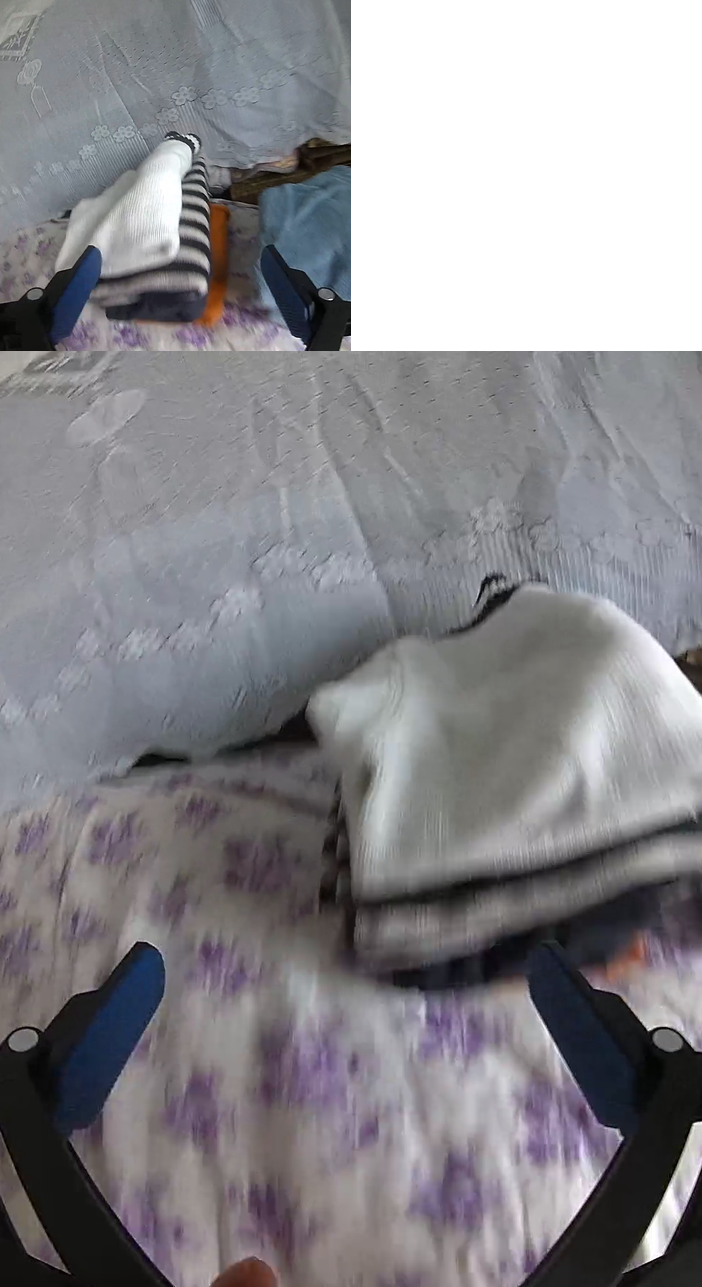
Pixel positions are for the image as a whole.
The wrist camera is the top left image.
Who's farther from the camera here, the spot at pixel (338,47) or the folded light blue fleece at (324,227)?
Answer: When the spot at pixel (338,47) and the folded light blue fleece at (324,227) are compared by camera distance, the farther is the spot at pixel (338,47).
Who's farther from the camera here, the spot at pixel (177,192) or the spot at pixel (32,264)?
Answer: When the spot at pixel (177,192) and the spot at pixel (32,264) are compared by camera distance, the farther is the spot at pixel (32,264).
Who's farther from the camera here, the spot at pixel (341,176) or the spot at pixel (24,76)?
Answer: When the spot at pixel (341,176) and the spot at pixel (24,76) are compared by camera distance, the farther is the spot at pixel (24,76).
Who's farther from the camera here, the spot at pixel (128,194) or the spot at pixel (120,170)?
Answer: When the spot at pixel (128,194) and the spot at pixel (120,170) are compared by camera distance, the farther is the spot at pixel (120,170).
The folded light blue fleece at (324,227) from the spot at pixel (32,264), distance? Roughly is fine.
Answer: The actual distance between the folded light blue fleece at (324,227) and the spot at pixel (32,264) is close to 0.58 meters.
